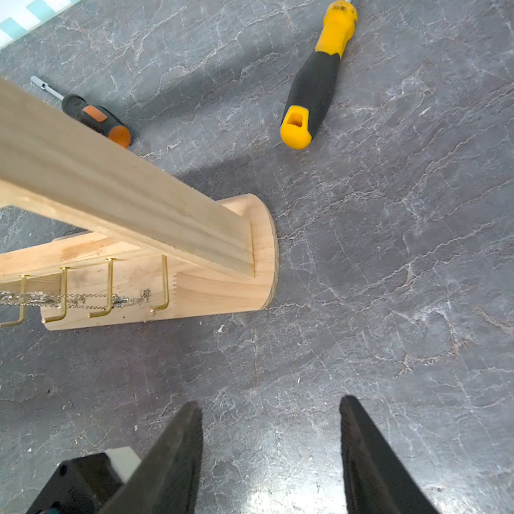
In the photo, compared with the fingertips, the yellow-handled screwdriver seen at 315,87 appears higher.
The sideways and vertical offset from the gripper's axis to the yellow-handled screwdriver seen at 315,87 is 3.4 cm to the right and 9.5 cm up.
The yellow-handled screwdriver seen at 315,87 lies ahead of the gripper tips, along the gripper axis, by 19.6 cm.
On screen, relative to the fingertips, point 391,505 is lower.
